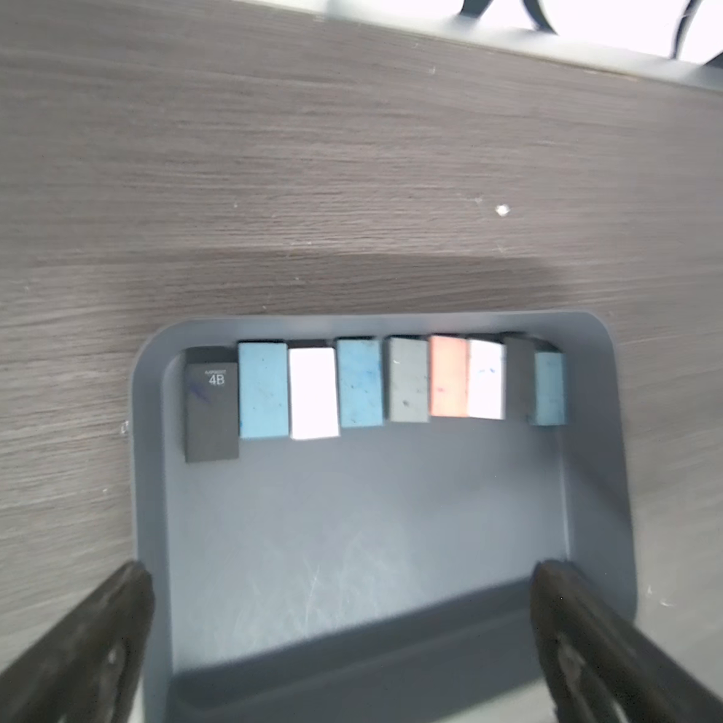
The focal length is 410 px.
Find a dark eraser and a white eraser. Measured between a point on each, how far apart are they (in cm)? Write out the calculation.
Dark eraser: at (209, 379), depth: about 20.1 cm
White eraser: at (312, 362), depth: about 21.4 cm
Offset in the image plane: about 5.0 cm
Depth offset = 21.4 - 20.1 = 1.3 cm
Distance = sqrt(offset in the image plane^2 + depth offset^2) = sqrt(5.0^2 + 1.3^2) = 5.2 cm
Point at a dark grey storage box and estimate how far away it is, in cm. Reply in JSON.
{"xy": [341, 559], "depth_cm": 22.3}
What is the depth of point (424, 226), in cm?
26.0
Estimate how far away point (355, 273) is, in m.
0.242
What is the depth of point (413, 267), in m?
0.255
